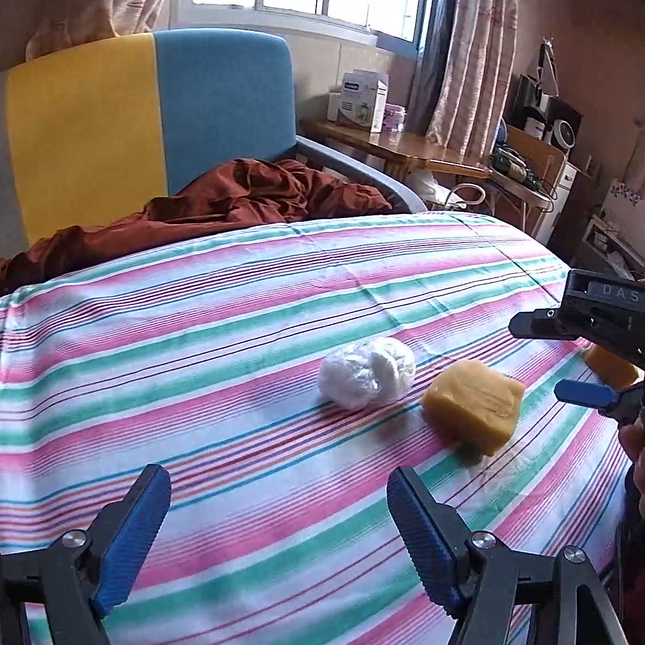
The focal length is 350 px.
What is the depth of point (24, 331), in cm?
26.4
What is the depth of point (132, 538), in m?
0.081
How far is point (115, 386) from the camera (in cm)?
23.0
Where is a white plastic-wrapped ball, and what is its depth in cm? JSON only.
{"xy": [366, 371], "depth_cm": 22.1}
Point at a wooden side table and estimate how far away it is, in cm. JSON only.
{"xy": [399, 145], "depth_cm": 85.2}
